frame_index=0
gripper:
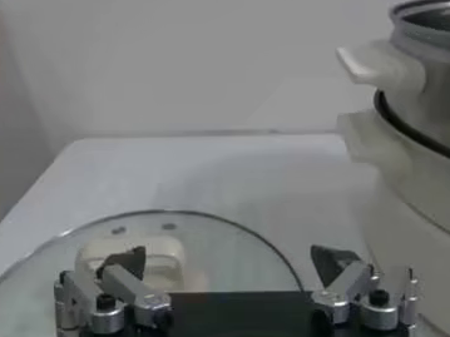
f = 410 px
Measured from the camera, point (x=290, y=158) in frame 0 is 22.8 in away.
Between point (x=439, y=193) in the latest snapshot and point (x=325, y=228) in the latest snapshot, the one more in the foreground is point (x=439, y=193) in the latest snapshot.
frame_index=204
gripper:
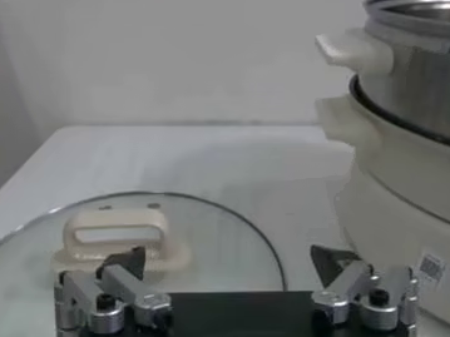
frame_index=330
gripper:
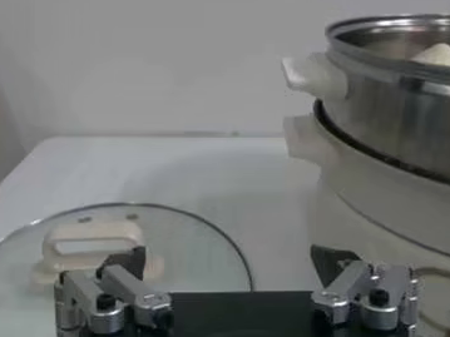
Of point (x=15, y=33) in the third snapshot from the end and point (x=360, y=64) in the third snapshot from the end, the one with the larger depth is point (x=15, y=33) in the third snapshot from the end.
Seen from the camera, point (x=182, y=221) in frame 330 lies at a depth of 18.6 in.
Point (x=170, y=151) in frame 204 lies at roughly 23.1 in from the camera.
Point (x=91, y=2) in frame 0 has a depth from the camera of 22.7 in.
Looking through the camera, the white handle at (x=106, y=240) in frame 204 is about 13.6 in away.
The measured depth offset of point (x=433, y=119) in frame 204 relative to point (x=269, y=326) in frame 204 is 4.6 in.
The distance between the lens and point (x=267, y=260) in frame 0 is 15.5 in.
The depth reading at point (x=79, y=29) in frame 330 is 24.4 in.
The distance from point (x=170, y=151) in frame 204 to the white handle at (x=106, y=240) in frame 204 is 10.1 in.
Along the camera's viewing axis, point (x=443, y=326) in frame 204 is 12.7 in out.
